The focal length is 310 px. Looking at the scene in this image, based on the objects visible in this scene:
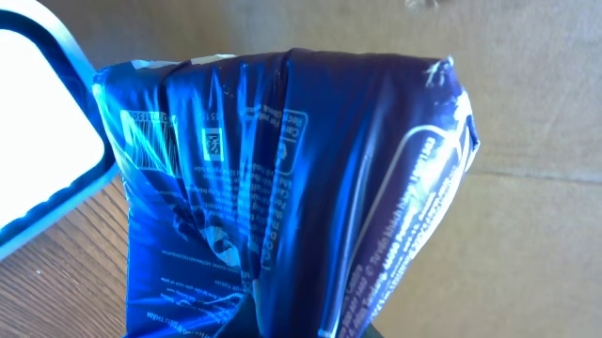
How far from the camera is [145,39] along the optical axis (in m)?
0.20

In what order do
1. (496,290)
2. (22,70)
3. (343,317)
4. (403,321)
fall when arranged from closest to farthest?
(343,317) < (22,70) < (496,290) < (403,321)

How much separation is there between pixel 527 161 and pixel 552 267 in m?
0.11

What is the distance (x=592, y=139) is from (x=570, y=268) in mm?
120

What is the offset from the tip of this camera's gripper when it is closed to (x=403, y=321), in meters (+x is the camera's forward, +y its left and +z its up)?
(0.258, -0.123, -0.145)

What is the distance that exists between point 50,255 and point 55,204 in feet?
0.34

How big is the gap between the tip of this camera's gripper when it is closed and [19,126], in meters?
0.12

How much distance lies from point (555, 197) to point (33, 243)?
33.8 cm

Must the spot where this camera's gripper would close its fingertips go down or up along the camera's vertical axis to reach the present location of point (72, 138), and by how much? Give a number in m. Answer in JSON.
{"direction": "up", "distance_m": 0.047}

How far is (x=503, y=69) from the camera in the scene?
0.16 metres

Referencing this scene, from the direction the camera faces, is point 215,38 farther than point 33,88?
Yes

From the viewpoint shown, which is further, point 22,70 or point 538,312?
point 538,312

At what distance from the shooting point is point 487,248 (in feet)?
0.80

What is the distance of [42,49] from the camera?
0.369 ft

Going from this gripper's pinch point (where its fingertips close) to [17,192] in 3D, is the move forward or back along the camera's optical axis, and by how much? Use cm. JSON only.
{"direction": "forward", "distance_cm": 2.4}

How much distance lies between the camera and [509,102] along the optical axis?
16.8 centimetres

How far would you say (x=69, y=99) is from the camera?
0.406 ft

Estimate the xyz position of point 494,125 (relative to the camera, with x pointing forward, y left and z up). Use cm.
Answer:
(17.9, -11.6, 2.5)

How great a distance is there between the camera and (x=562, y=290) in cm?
24.7

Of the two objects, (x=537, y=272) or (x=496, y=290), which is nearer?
(x=537, y=272)

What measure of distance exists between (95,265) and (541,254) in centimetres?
34.4

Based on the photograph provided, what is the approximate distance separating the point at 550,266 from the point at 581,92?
14.9 centimetres

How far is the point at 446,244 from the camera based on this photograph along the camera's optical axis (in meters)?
0.25

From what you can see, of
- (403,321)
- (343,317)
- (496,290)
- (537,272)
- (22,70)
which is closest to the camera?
(343,317)

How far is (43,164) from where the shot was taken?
0.405ft

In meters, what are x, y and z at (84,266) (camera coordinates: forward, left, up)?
(0.227, 0.161, -0.074)

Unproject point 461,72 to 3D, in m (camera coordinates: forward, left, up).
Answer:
(0.165, -0.089, 0.052)
